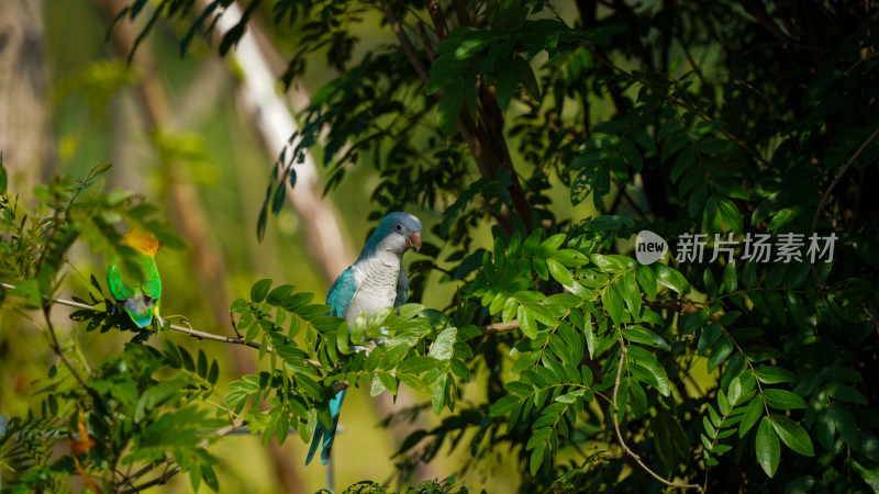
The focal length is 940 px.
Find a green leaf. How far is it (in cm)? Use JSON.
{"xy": [767, 447], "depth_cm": 86.1}
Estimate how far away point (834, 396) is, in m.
0.89
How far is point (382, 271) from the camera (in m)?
1.16
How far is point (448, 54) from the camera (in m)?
0.90
